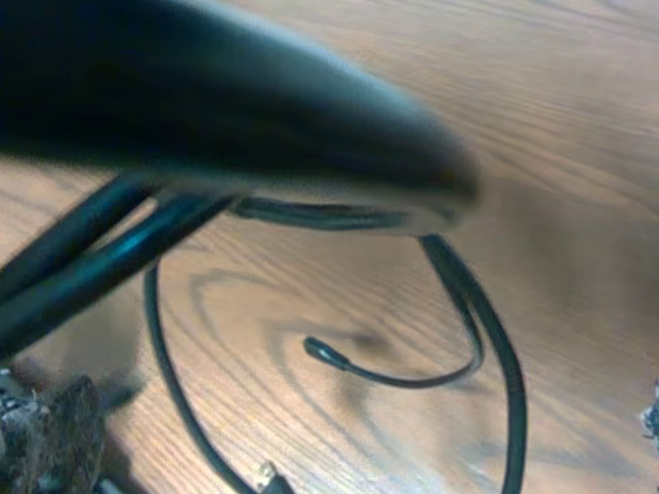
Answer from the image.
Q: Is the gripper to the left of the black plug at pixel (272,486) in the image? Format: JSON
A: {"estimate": false}
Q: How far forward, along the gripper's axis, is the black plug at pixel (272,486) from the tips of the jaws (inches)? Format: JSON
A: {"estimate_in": 8.8}
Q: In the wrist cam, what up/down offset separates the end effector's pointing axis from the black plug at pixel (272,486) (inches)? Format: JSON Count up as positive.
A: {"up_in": -10.7}
